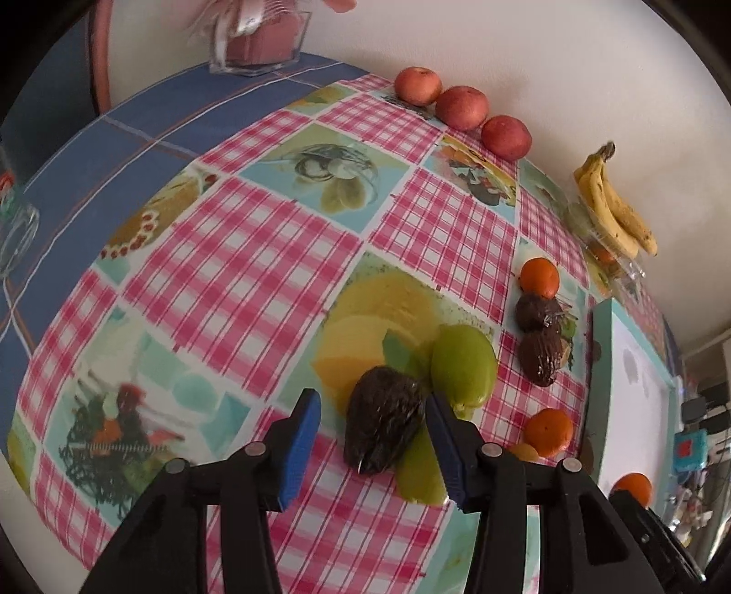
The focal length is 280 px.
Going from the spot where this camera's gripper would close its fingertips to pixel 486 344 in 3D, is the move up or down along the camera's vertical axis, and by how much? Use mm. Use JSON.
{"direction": "up", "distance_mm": 21}

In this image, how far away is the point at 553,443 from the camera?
0.484ft

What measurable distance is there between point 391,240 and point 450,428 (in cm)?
15.0

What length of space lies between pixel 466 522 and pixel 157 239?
282mm

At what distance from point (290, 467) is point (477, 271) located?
0.206 meters

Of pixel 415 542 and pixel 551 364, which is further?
pixel 551 364

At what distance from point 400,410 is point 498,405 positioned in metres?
0.095

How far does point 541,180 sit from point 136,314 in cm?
54.7

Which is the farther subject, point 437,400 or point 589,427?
point 589,427

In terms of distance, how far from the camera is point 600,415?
180 mm

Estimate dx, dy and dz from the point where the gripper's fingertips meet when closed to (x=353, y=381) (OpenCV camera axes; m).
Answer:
(-0.009, -0.001, 0.027)

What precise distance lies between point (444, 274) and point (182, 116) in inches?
13.29

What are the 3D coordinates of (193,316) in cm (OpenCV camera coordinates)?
(-10.3, -0.3, 14.1)

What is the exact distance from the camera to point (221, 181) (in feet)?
0.595

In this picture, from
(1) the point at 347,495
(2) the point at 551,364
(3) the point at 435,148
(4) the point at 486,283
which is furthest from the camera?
(3) the point at 435,148

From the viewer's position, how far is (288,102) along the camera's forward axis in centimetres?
25.0

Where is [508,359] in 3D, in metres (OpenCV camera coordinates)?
(0.107, 0.029, 0.197)

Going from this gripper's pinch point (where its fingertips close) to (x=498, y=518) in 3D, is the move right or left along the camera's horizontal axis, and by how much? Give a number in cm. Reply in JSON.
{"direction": "right", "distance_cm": 3.0}

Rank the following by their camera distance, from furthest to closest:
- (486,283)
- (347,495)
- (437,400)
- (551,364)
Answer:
(486,283)
(551,364)
(347,495)
(437,400)

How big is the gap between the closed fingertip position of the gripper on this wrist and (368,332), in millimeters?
49

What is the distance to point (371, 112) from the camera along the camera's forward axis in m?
0.275

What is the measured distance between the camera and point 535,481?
6.2cm

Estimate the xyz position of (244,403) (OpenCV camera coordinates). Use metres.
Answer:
(-0.067, 0.044, 0.134)

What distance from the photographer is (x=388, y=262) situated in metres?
0.195

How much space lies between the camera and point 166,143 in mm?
182

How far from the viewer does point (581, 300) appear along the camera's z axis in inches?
10.19

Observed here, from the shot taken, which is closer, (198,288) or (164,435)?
(164,435)
